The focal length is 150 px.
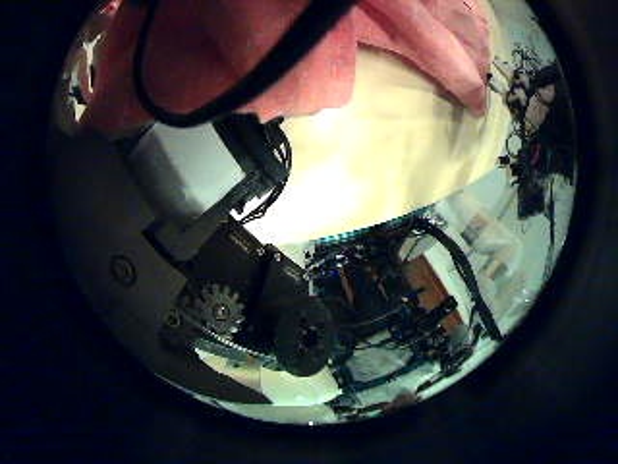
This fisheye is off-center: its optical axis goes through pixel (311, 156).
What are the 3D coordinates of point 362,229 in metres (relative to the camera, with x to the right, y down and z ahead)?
(0.113, 0.162, 0.296)

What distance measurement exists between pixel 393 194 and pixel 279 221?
6.49 inches

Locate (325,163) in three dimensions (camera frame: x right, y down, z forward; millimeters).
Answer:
(14, 7, 150)

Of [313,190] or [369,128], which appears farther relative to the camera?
[313,190]

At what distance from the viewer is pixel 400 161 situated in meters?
0.168

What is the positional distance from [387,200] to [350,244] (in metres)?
0.198

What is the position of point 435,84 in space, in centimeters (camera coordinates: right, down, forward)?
(15.0, -8.7, 12.9)

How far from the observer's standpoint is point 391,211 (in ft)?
0.699

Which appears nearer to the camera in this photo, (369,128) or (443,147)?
(369,128)

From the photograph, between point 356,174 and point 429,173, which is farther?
point 429,173

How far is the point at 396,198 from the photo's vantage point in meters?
0.200

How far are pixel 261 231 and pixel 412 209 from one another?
0.851ft

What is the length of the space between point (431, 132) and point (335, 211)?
0.169 metres

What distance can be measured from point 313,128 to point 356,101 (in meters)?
0.047

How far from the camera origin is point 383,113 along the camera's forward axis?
0.445 ft

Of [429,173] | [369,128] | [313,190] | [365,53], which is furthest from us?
[429,173]

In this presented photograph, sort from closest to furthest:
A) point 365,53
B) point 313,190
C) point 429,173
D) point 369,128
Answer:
point 365,53
point 369,128
point 313,190
point 429,173

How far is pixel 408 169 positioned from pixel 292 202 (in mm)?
160

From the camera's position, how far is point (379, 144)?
0.496 feet

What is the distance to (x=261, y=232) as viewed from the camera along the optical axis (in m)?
0.182

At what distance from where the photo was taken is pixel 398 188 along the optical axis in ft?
0.627

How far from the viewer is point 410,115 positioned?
142 millimetres

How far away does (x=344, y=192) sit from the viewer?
0.173 m
